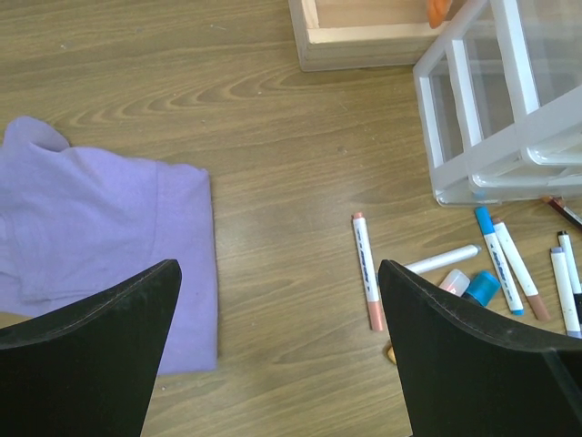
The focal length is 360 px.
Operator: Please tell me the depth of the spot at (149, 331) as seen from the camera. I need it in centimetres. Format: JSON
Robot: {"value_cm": 12.0}
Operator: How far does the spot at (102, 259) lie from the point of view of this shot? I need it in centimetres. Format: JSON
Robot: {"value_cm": 31.3}
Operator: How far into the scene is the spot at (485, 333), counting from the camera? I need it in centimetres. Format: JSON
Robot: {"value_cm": 7.4}
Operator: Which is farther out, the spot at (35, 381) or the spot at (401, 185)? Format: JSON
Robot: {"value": "spot at (401, 185)"}
